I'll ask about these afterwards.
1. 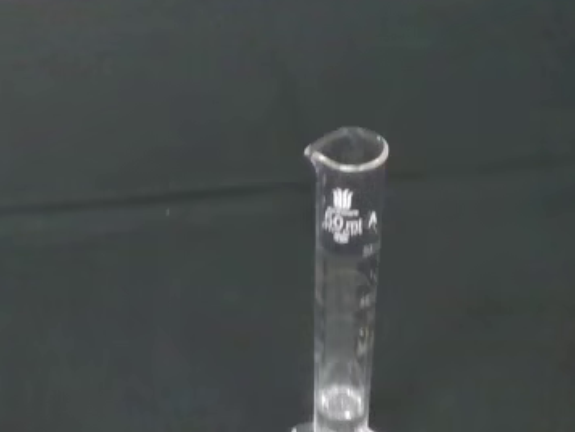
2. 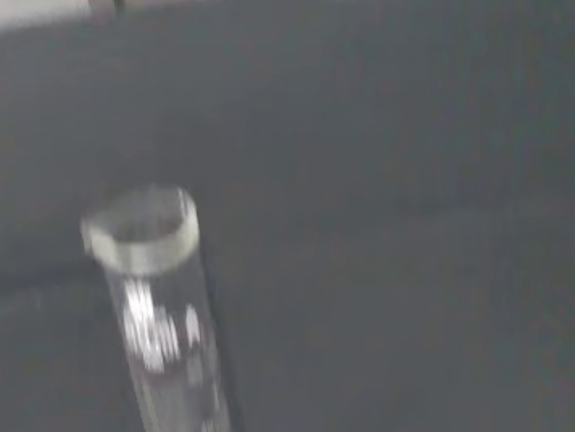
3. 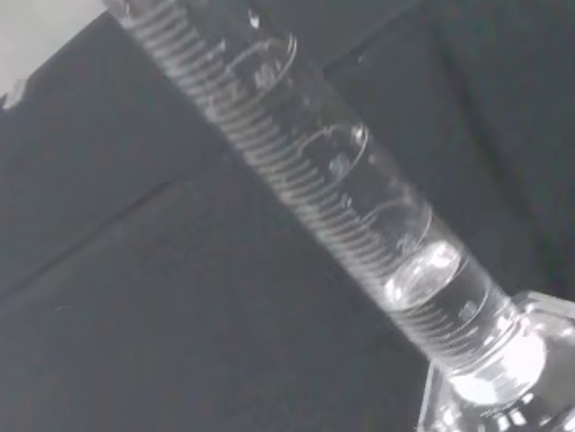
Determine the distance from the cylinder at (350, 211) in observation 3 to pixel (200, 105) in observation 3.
4.4 centimetres.
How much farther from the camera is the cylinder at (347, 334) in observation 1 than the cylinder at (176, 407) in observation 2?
13.9 centimetres.
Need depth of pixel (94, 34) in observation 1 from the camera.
86.4 centimetres.
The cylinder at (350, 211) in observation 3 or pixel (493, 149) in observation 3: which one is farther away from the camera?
Pixel (493, 149) in observation 3.
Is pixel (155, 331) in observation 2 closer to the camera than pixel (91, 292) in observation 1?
Yes.
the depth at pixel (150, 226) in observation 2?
26.8 centimetres.
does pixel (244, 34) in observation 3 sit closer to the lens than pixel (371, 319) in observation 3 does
Yes.
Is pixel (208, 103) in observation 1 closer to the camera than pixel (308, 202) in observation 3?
No.
